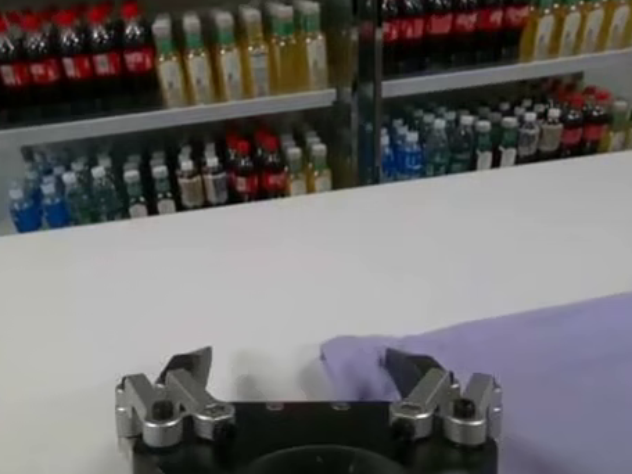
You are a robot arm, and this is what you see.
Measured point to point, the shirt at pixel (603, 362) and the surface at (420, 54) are 115 cm apart.
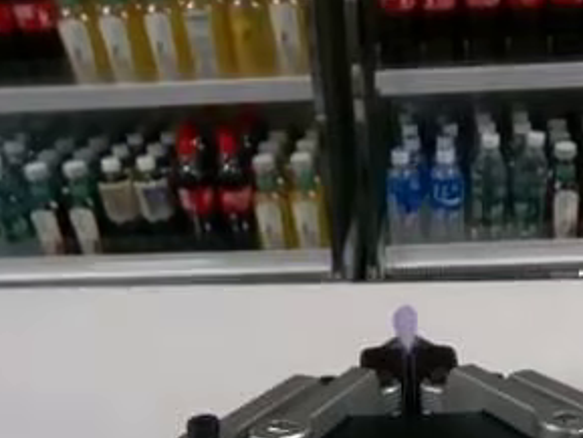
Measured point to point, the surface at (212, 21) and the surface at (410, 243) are 52 cm apart.
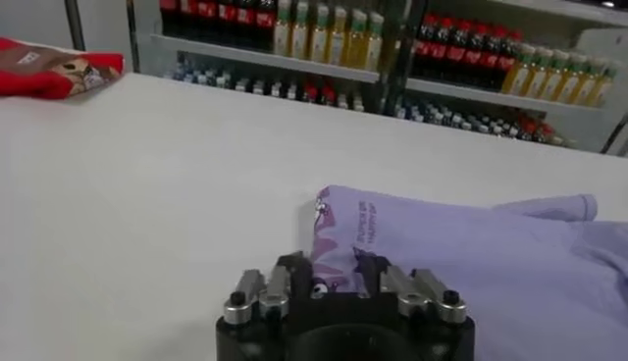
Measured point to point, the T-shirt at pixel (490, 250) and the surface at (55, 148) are 42 cm apart.
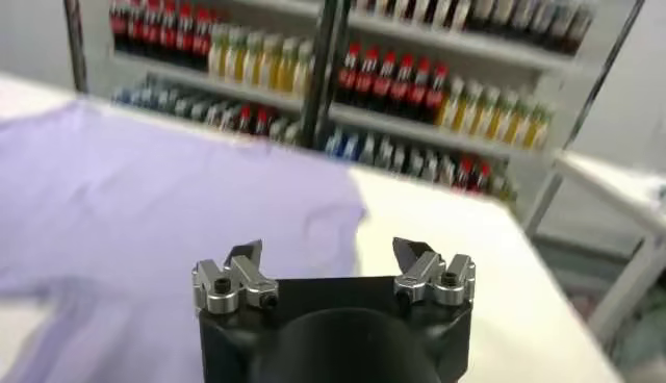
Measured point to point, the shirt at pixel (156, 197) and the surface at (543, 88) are 145 cm apart.
